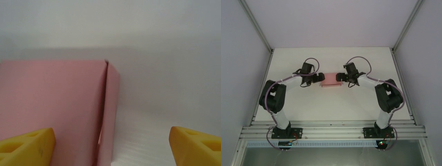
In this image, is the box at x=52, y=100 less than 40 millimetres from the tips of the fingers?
No
